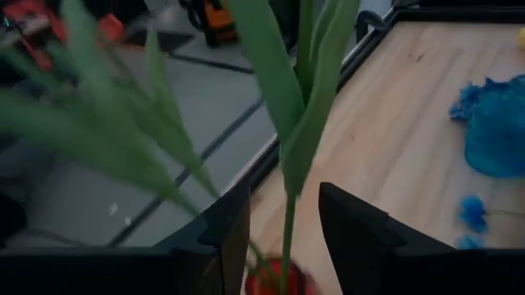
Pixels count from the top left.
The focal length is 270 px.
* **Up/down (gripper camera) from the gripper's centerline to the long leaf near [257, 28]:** Up
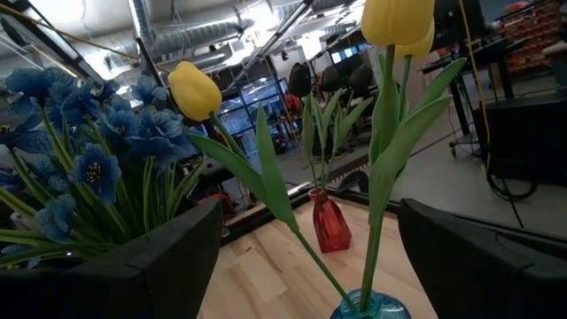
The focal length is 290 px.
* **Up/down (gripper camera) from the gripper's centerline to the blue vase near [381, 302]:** Down
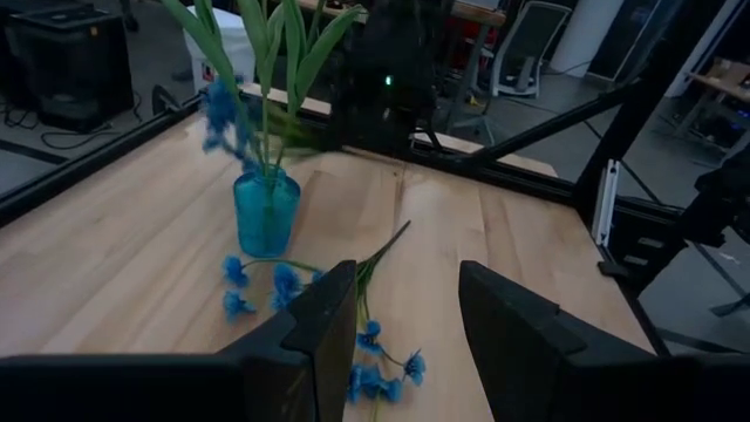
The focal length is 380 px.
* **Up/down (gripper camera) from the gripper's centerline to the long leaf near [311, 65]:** Up
